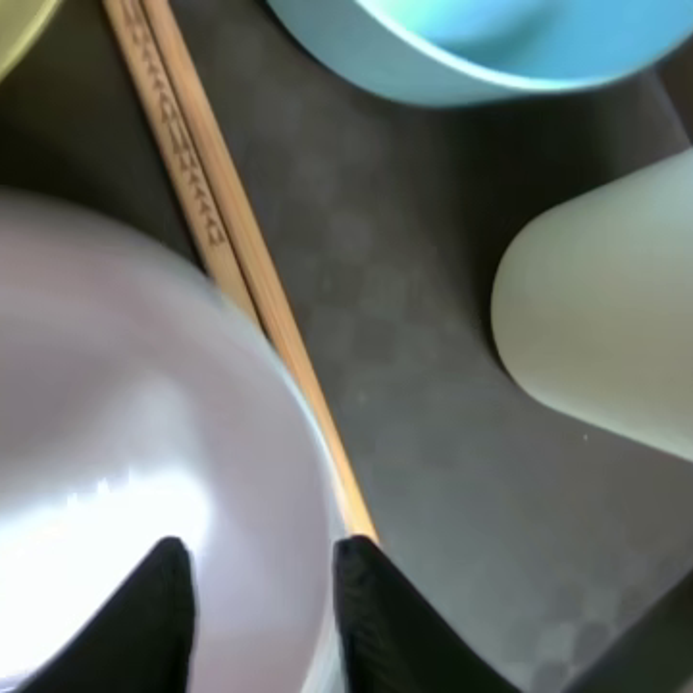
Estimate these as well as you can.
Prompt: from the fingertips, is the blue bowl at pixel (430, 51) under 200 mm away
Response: Yes.

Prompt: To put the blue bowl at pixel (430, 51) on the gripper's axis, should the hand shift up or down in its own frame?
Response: Up.

